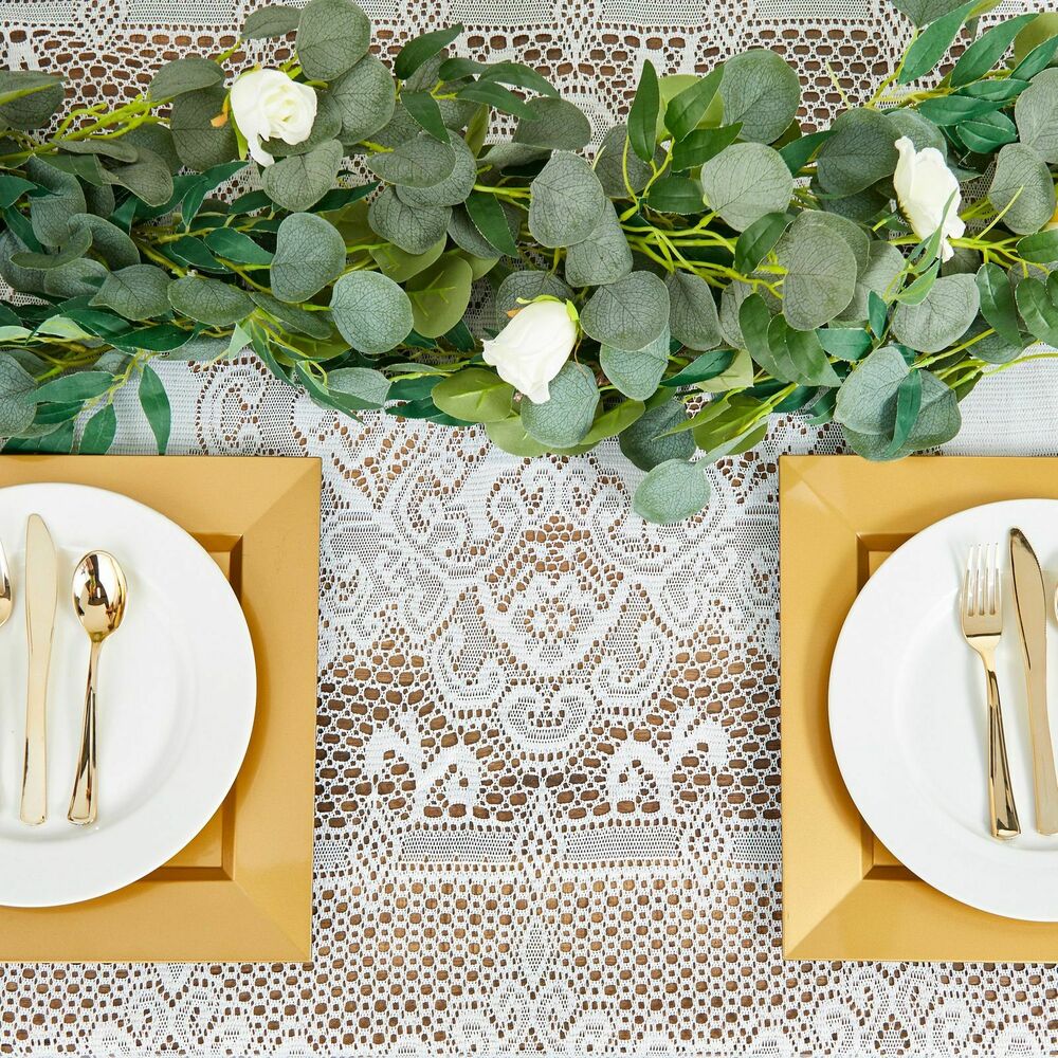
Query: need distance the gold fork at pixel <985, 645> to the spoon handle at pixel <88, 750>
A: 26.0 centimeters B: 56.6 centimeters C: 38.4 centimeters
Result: B
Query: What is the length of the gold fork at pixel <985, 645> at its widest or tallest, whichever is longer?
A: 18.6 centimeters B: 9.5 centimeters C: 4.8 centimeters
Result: A
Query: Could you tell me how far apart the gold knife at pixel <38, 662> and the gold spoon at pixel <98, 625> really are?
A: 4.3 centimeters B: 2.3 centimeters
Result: A
